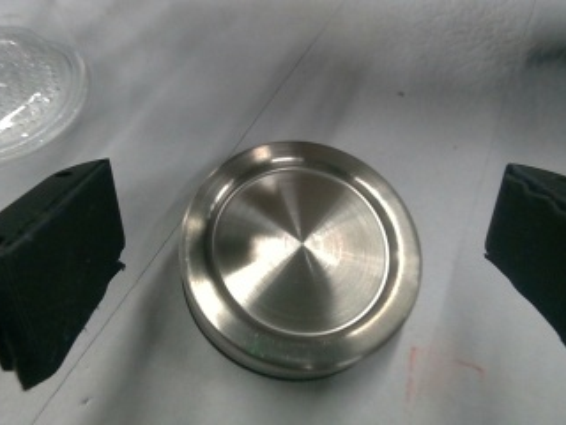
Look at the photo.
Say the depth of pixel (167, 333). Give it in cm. 11.4 cm.
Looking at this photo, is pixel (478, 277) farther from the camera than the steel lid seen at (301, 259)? Yes.
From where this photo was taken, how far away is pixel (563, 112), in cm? The camera is 18.1 cm from pixel (563, 112).
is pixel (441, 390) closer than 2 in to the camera No.
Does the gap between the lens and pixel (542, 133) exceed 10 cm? Yes.
